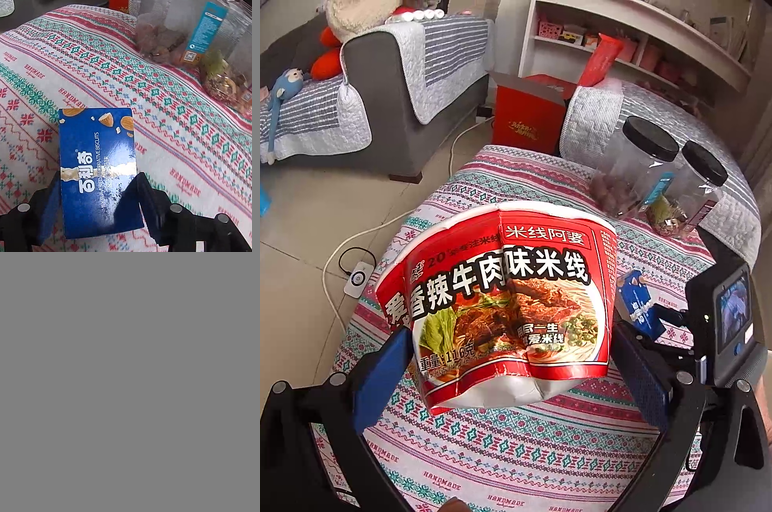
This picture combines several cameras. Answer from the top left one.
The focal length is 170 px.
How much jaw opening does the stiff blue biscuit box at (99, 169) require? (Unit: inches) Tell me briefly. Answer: The true width of the stiff blue biscuit box at (99, 169) is 2.1 inches.
